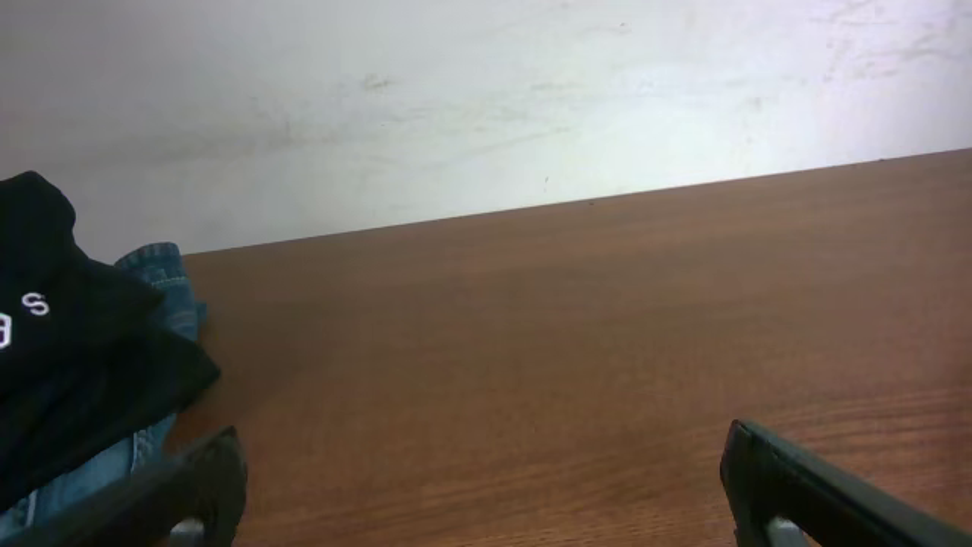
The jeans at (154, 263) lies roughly 43 centimetres from the fingertips.
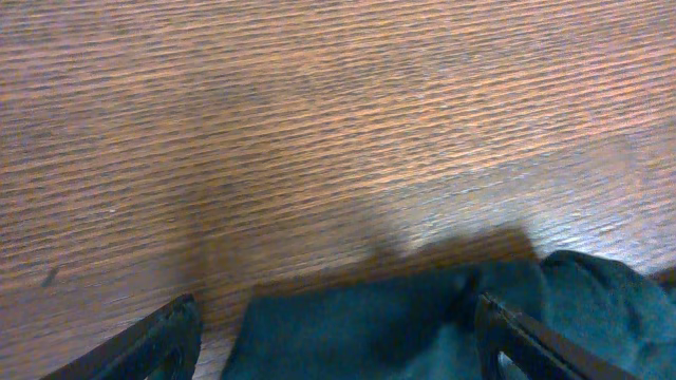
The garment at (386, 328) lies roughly 2 centimetres from the fingertips.
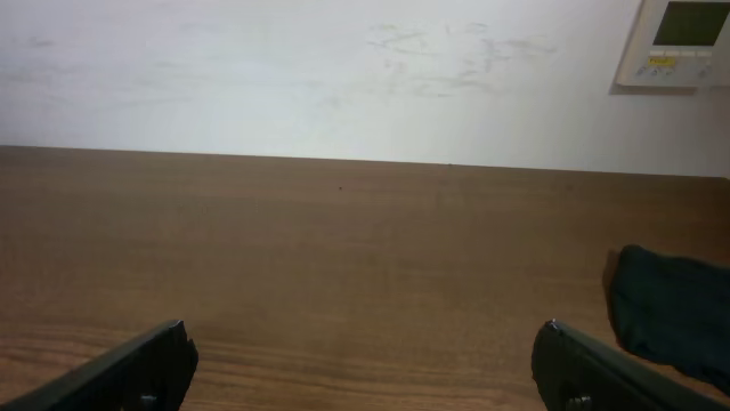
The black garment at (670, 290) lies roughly 39 centimetres from the fingertips.
